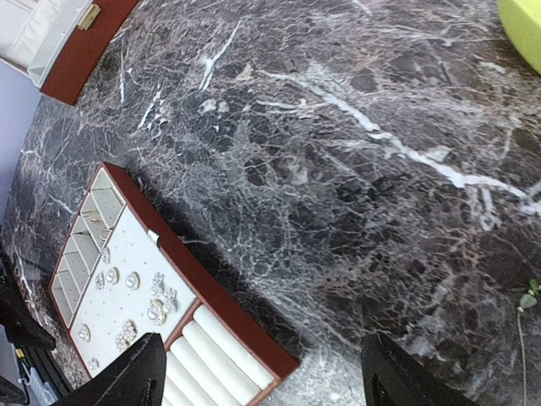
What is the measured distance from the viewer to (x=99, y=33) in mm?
299

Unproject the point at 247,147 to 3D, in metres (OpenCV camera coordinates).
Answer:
(-0.010, -0.035, 0.179)

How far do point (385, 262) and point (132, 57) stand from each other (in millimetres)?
316

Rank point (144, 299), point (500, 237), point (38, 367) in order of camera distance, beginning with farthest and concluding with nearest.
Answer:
point (38, 367)
point (144, 299)
point (500, 237)

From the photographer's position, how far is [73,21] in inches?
10.48

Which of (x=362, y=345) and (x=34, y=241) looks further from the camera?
(x=34, y=241)

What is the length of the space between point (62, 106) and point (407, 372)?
1.621 ft

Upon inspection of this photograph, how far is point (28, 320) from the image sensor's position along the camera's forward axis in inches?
8.21

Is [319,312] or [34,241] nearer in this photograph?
[319,312]

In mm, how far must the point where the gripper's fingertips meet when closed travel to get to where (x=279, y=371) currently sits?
45

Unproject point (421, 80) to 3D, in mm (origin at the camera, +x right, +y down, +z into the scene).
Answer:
(89, -69, 136)

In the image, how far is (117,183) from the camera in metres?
0.20

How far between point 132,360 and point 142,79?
261mm

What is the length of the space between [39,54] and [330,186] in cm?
53.9

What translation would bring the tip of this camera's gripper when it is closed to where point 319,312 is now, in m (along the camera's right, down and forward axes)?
(0.029, 0.004, 0.047)

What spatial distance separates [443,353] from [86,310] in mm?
250

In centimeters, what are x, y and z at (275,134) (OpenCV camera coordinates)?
(0.8, -4.1, 17.1)

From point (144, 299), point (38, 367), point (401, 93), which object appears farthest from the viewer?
point (38, 367)

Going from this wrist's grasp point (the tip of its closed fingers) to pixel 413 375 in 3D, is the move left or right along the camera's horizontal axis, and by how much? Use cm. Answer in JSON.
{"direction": "right", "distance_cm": 4.1}

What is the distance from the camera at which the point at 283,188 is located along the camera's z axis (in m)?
0.16

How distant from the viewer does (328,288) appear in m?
0.14

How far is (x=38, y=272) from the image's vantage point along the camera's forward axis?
0.996ft

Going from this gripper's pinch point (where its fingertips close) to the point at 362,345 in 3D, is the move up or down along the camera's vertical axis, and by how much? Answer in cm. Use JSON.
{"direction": "down", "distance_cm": 1.9}

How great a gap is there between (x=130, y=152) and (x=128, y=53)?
0.471 ft

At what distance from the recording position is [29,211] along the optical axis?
35.2cm

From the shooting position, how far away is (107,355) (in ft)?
0.58

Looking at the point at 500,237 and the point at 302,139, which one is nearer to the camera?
the point at 500,237
